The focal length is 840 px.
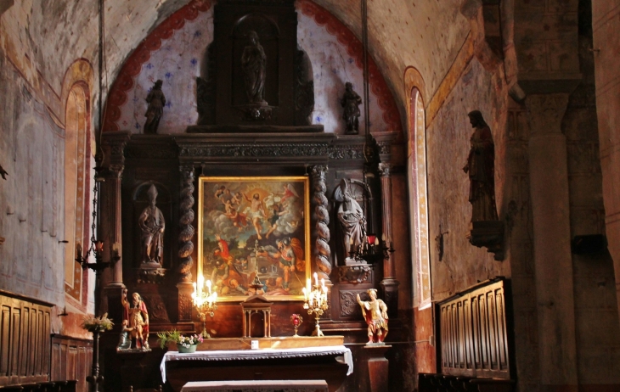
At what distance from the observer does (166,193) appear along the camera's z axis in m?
18.2

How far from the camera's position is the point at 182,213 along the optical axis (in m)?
17.9

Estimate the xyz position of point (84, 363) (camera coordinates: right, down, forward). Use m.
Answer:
(-4.50, 3.35, 16.80)

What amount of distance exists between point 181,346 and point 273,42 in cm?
726

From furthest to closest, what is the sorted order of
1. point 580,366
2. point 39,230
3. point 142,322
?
1. point 142,322
2. point 39,230
3. point 580,366

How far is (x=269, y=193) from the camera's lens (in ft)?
60.1

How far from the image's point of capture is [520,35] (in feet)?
36.4

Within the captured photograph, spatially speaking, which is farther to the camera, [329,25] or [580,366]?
[329,25]

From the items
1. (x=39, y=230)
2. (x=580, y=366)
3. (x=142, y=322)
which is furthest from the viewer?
(x=142, y=322)

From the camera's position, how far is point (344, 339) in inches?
697

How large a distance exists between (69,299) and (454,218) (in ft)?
24.5

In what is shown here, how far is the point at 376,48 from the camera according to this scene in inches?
743

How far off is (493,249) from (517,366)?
157 cm

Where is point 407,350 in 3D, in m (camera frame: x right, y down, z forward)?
(2.05, 3.27, 17.75)

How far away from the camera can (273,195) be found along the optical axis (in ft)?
60.1

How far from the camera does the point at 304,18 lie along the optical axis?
63.9ft

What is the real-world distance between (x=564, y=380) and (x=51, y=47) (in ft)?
33.1

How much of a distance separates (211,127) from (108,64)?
101 inches

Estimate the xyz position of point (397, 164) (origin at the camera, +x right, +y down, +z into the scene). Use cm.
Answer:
(192, -70, 1858)

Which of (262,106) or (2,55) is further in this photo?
(262,106)

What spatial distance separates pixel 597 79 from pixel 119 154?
1254 cm

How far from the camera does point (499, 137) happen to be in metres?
11.5

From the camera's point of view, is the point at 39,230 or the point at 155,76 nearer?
the point at 39,230
